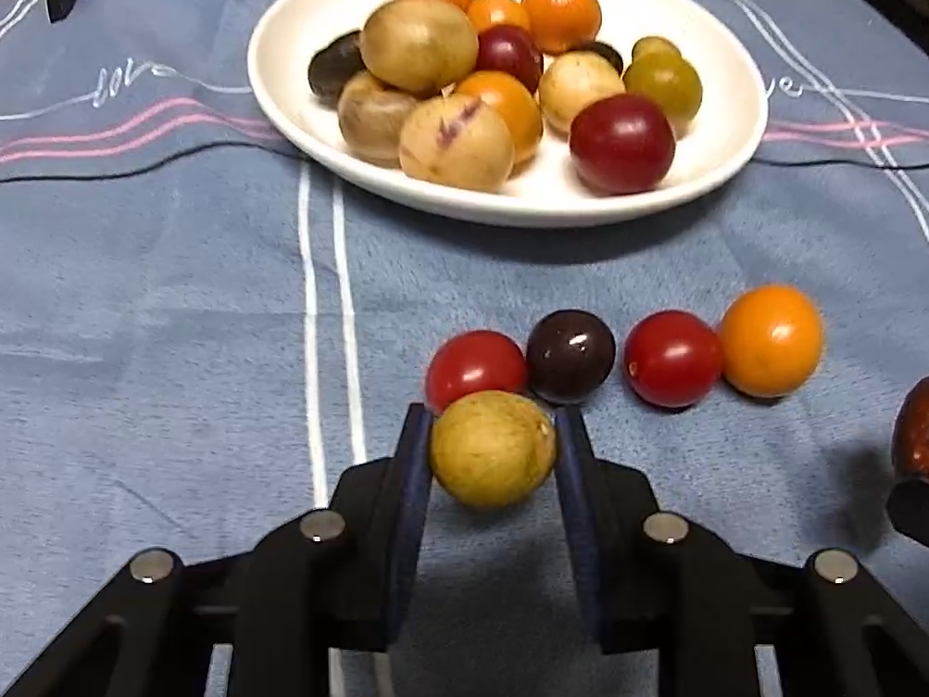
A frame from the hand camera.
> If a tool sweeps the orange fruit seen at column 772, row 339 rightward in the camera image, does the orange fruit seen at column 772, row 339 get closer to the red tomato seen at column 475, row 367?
no
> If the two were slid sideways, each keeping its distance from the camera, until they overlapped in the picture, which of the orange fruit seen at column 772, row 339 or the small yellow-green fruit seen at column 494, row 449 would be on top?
the small yellow-green fruit
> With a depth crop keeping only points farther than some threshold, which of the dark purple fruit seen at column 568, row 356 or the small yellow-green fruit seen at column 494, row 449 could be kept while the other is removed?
the dark purple fruit
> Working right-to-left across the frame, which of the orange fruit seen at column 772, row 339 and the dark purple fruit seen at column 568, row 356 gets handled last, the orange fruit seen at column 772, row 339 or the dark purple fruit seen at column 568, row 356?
the dark purple fruit
